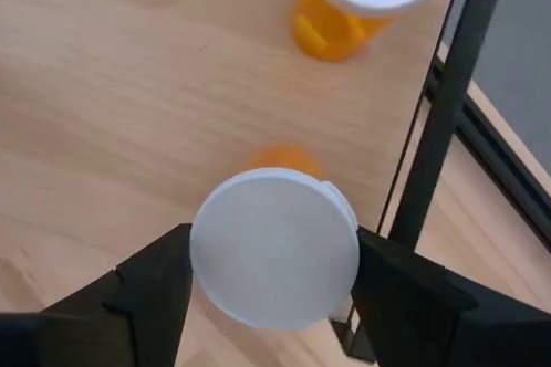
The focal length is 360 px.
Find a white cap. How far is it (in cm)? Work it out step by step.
Location: (274, 243)
Opposite edges: (274, 168), (274, 327)
Size in pixels = 327 − 168 = 159 px
Physical size ≈ 4.3 cm
Distance = focal length × physical size / size in pixels = 360 × 4.3 / 159 = 9.7 cm
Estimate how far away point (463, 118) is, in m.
0.30
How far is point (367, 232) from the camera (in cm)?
9.7
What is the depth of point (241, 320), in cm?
9.7
